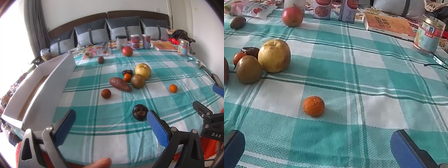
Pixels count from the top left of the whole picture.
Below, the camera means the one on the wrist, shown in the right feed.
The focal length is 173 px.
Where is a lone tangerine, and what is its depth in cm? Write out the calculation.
Location: (313, 106)
Edges: (302, 106), (325, 106)
Size in pixels = 325 − 302 = 23 px
True size ≈ 3.3 cm
Depth = focal length × true size / size in pixels = 173 × 3.3 / 23 = 24.8 cm
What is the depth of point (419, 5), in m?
1.199
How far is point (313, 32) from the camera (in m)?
0.511
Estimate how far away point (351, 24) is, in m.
0.616
